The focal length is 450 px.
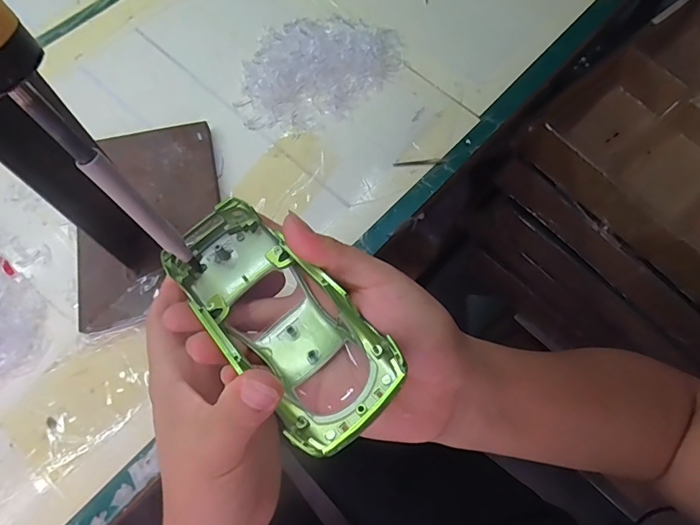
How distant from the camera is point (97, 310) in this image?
0.973 feet

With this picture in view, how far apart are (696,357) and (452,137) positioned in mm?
319

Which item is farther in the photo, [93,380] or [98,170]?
[93,380]

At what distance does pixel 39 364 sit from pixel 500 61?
16.51 inches

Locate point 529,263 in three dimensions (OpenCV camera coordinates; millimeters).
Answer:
(215, 1, 537)

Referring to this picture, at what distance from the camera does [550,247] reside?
495 millimetres

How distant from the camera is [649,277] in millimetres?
419

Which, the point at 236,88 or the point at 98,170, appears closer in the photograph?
the point at 98,170

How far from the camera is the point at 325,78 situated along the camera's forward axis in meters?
0.372

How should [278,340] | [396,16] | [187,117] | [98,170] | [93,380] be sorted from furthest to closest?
[396,16], [187,117], [93,380], [278,340], [98,170]

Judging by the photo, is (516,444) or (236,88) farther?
(236,88)

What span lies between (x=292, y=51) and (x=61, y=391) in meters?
0.309

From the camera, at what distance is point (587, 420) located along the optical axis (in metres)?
0.241

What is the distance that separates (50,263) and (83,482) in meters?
0.149

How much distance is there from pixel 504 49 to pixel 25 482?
47.0 cm

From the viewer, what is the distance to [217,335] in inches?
7.43

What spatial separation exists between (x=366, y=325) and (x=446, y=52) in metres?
0.296

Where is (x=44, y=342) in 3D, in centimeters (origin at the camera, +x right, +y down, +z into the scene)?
(-20.2, 5.3, 29.6)

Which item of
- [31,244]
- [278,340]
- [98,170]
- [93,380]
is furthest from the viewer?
[31,244]

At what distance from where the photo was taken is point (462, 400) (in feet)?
0.652

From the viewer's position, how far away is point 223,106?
0.365 m

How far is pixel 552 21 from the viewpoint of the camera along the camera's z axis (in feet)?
1.305

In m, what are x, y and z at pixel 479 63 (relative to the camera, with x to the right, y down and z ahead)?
(0.111, -0.170, 0.384)
